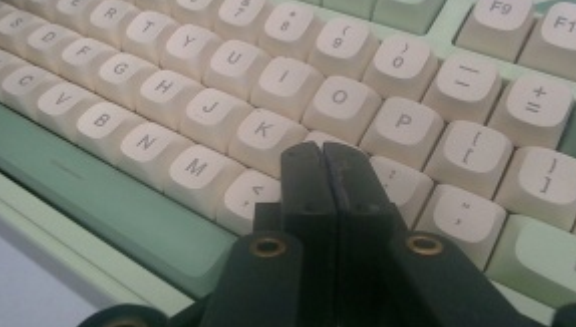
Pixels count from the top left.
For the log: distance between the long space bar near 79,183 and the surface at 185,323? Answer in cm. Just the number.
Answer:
7.4
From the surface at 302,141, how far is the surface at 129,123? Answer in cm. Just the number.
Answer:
5.2
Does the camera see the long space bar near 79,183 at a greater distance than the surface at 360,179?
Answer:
Yes.
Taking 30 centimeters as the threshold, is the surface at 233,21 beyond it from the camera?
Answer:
No.
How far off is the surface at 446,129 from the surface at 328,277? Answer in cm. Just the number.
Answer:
6.0
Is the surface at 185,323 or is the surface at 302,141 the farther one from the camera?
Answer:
surface at 302,141
